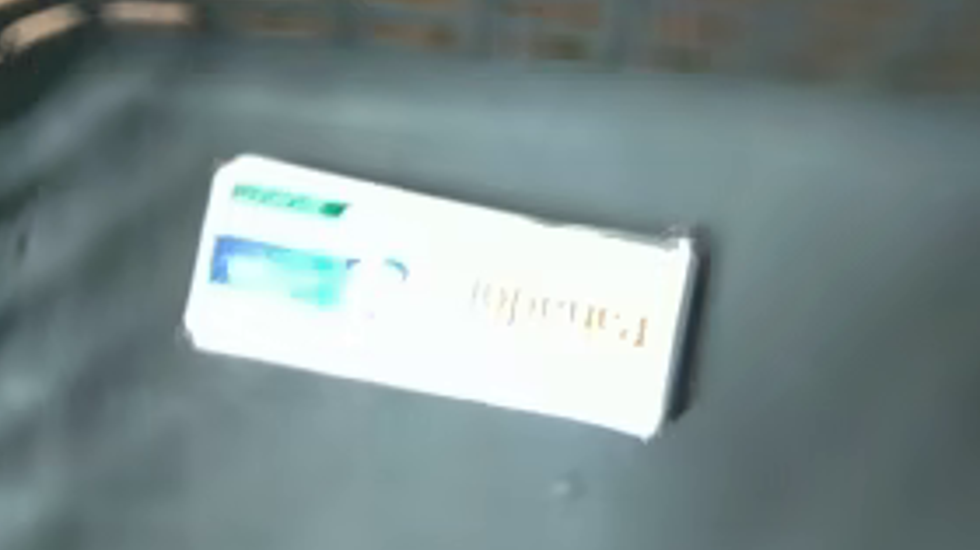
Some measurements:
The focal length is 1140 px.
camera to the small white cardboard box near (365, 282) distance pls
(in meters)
0.297m
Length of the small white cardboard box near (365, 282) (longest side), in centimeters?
13.0cm
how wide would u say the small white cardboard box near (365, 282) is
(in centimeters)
4.9cm
